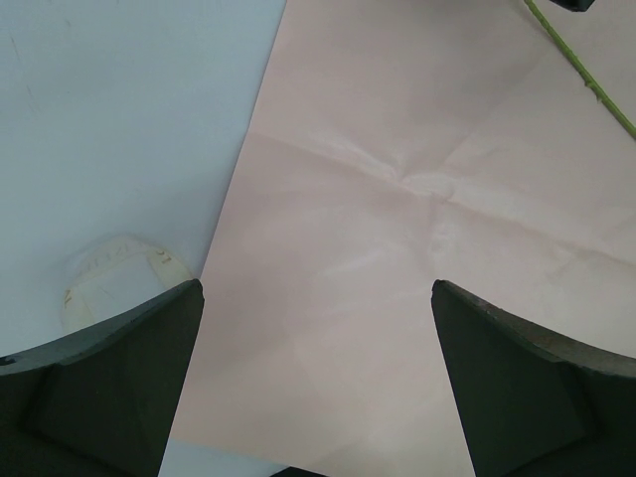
Operator: What's the depth of the spot at pixel column 478, row 93 in this frame? Tell me briefly.
Robot: The distance between the lens and the spot at pixel column 478, row 93 is 33.4 cm.
Operator: Quick one: depth of the spot at pixel column 337, row 188? Tell me briefly.
Robot: The distance between the lens and the spot at pixel column 337, row 188 is 32.8 cm.
Operator: What is the distance between the camera and the spot at pixel column 369, row 391? Tell me briefly.
Robot: The distance from the camera to the spot at pixel column 369, row 391 is 34.6 cm.
Operator: At what distance from the camera does the spot at pixel column 433, row 174 appear? Tell me briefly.
Robot: The distance from the camera to the spot at pixel column 433, row 174 is 33.6 cm.
